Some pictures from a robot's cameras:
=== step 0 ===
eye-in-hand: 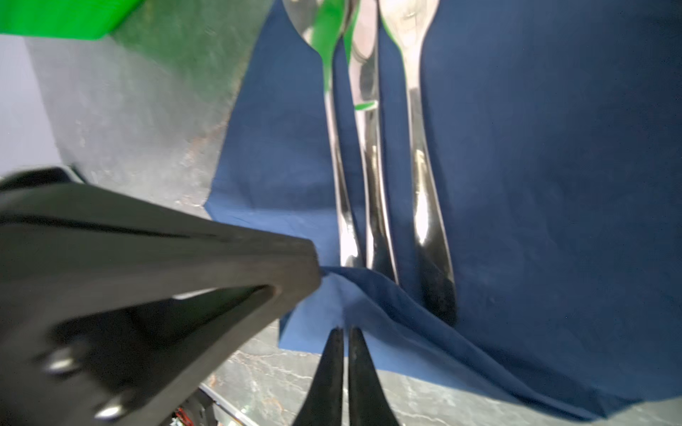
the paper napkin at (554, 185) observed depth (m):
0.077
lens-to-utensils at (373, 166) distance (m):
0.106
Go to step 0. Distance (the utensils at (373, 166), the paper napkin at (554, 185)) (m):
0.063
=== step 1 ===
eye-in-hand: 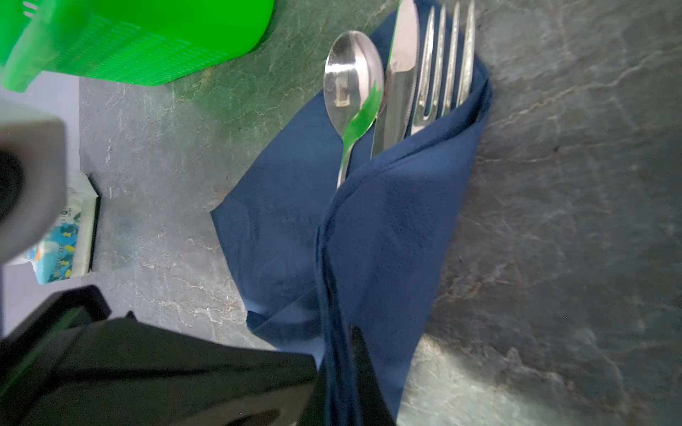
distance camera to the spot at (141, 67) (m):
0.183
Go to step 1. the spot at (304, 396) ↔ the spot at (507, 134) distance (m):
0.126
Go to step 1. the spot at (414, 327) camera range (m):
0.111
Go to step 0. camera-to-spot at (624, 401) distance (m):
0.079
